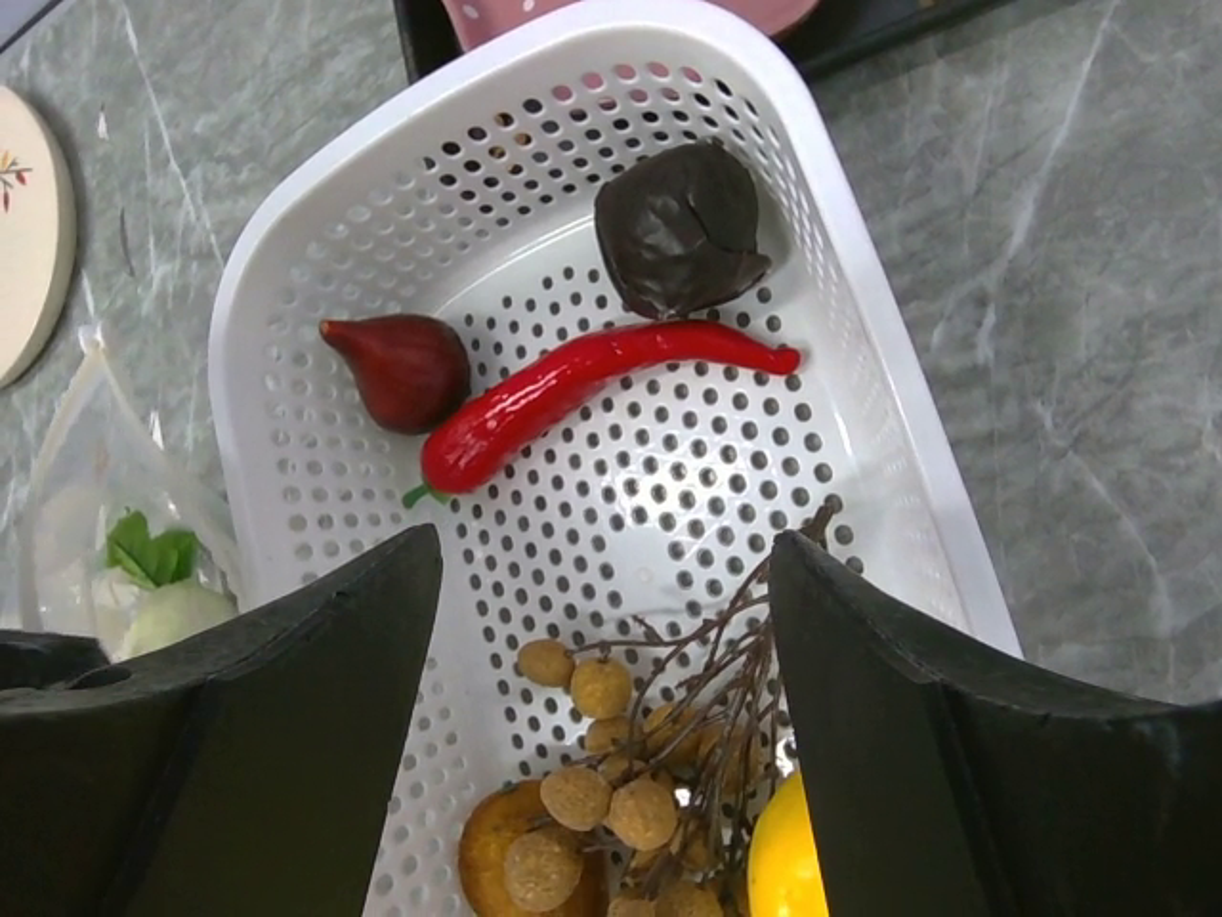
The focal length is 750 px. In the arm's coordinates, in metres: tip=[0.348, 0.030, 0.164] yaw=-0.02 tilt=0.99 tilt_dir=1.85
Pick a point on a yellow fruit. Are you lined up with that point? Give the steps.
Yellow fruit: pixel (783, 868)
Spot straight below the gripper: (777, 520)
Offset right in the image ≈ 0.016 m
Offset up in the image ≈ -0.101 m
Image right, in the arm's axes = (cos(yaw), sin(yaw)) = (cos(-0.02), sin(-0.02)) = (1.000, -0.020)
Image up, in the arm's axes = (-sin(yaw), cos(yaw)) = (0.020, 1.000)
Move = offset right × image right + offset up × image up = 0.016 × (1.000, -0.020) + (-0.101) × (0.020, 1.000) = (0.014, -0.101) m
Goal = tip + move = (0.348, 0.030) + (0.014, -0.101) = (0.362, -0.071) m
Length of the move = √(0.014² + (-0.101)²) = 0.102 m
Lined up (within 0.02 m)? 0.102 ≥ 0.02, so no
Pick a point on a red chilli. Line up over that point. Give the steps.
Red chilli: pixel (464, 453)
Spot straight below the gripper: (777, 520)
Offset right in the image ≈ -0.120 m
Offset up in the image ≈ 0.026 m
Image right, in the arm's axes = (cos(yaw), sin(yaw)) = (cos(-0.02), sin(-0.02)) = (1.000, -0.020)
Image up, in the arm's axes = (-sin(yaw), cos(yaw)) = (0.020, 1.000)
Move = offset right × image right + offset up × image up = -0.120 × (1.000, -0.020) + 0.026 × (0.020, 1.000) = (-0.119, 0.028) m
Goal = tip + move = (0.348, 0.030) + (-0.119, 0.028) = (0.229, 0.058) m
Length of the move = √((-0.119)² + 0.028²) = 0.122 m
Lined up already (within 0.02 m)? 0.122 ≥ 0.02, so no
